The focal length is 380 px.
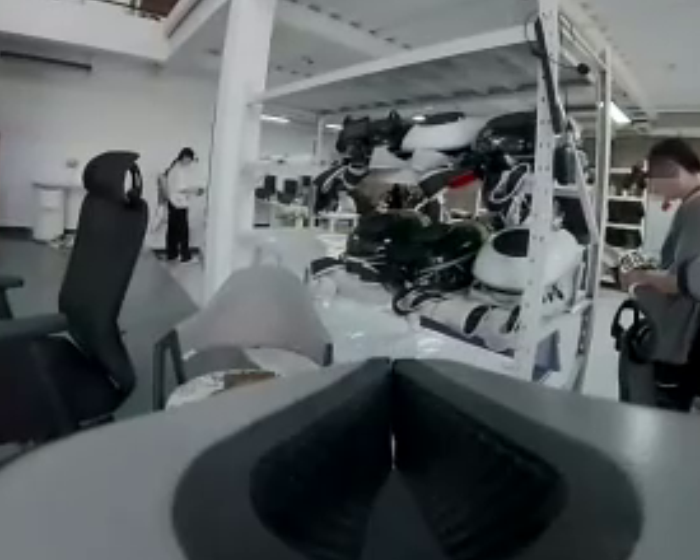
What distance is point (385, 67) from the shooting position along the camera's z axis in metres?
1.284

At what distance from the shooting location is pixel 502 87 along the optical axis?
144.6 cm

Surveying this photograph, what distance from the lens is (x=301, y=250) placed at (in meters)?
1.986

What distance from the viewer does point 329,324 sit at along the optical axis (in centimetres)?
221.5

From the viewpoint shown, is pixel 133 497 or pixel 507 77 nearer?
pixel 133 497

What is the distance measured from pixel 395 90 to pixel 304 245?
3.125 ft

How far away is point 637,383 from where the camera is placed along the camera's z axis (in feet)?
2.816

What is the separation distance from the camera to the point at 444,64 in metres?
1.179

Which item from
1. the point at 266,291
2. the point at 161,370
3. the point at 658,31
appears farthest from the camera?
the point at 658,31

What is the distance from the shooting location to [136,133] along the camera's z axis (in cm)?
469.9

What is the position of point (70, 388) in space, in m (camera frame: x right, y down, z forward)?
(-0.869, 0.378, 1.117)

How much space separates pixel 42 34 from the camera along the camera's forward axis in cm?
300.6

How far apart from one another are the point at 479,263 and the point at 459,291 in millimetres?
165

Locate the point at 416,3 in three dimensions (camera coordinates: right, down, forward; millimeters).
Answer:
(521, -2248, 2583)

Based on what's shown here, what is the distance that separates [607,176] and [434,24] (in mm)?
2609

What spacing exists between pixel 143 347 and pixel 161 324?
1.359ft

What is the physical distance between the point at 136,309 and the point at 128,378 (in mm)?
2195

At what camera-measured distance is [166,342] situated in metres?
1.145

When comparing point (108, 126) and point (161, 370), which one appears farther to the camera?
point (108, 126)

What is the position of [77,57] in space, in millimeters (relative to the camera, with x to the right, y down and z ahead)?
(-3557, -2562, 3824)

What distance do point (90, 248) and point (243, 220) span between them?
139.4cm

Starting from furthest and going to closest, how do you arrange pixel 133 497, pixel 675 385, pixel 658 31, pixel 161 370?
pixel 658 31 > pixel 161 370 > pixel 675 385 > pixel 133 497

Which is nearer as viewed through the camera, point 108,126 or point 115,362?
point 115,362
